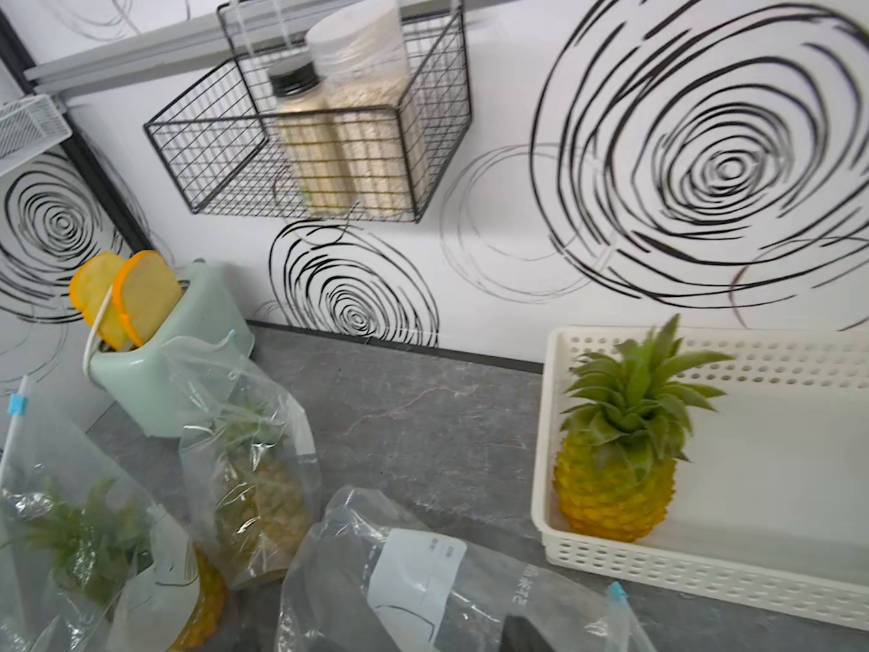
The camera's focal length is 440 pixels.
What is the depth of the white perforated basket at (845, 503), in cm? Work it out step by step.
Actual size ≈ 26.2 cm
Edges: (771, 609), (794, 332)
Size in pixels = sqrt((794 - 771)^2 + (609 - 332)^2) = 278 px
Distance from the camera = focal length * actual size / size in pixels = 440 * 26.2 / 278 = 41.5 cm
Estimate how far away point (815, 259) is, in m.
0.408
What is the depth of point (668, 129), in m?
0.389
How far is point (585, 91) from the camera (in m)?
0.395
